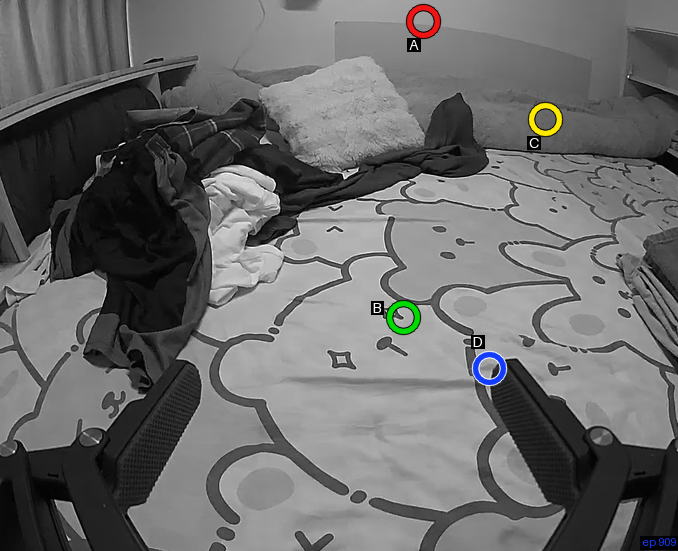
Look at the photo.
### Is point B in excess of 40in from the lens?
No.

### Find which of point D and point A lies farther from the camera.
Point A.

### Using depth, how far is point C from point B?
About 40.9in.

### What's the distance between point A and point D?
About 51.0in.

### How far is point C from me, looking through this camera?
About 38.3in.

